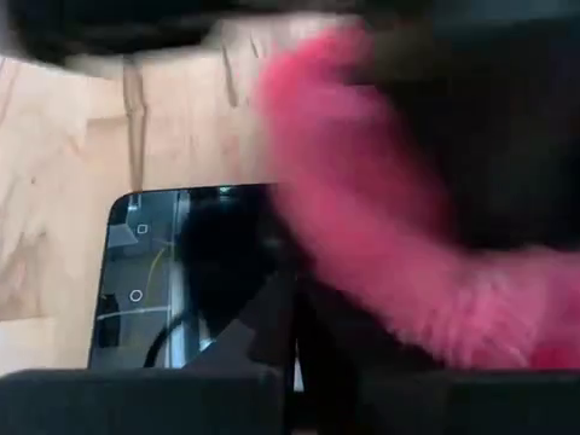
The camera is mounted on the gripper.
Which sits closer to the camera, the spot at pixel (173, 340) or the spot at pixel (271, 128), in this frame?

The spot at pixel (173, 340)

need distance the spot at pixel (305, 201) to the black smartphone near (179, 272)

3.8 centimeters

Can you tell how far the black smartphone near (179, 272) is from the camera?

10.3 centimeters

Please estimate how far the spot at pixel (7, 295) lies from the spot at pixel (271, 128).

8.8 centimeters

